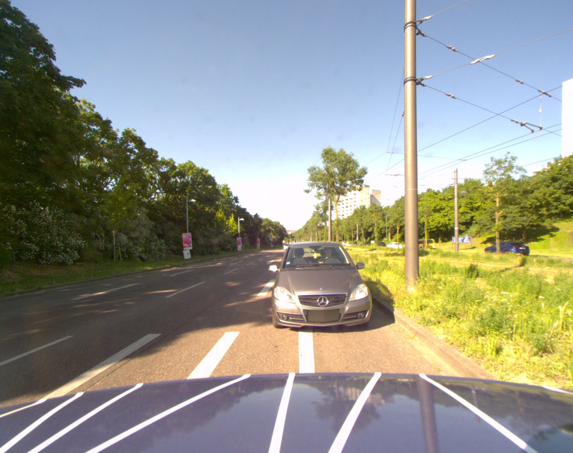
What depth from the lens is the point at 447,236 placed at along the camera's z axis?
50.0 metres

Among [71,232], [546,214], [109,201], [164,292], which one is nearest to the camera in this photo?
[164,292]

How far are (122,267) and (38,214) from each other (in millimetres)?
5789

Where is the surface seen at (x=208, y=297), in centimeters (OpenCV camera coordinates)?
(-259, 236, 827)

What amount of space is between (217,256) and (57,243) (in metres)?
19.2

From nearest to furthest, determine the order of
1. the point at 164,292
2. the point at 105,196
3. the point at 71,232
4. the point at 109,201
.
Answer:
the point at 164,292 → the point at 71,232 → the point at 109,201 → the point at 105,196

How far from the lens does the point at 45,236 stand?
1467 centimetres

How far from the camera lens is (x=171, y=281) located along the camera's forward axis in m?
12.4

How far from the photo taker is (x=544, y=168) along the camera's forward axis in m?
36.9

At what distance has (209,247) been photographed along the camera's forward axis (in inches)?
1372

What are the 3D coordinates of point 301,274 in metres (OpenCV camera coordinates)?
(0.30, 0.96, 4.90)

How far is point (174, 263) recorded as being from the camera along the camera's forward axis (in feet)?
73.7

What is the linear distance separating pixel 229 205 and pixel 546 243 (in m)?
54.6

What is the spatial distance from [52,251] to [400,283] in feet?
59.9

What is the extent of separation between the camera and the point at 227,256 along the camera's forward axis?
34.7m

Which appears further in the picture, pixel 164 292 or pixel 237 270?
pixel 237 270

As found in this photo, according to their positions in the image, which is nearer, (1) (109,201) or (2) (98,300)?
(2) (98,300)

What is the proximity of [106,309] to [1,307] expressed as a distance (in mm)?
4045

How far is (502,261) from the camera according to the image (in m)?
15.1

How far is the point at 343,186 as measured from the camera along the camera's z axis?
1773cm

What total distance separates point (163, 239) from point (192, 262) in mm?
7044

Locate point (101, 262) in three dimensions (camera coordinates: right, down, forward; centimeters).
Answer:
(-1314, 257, 1819)
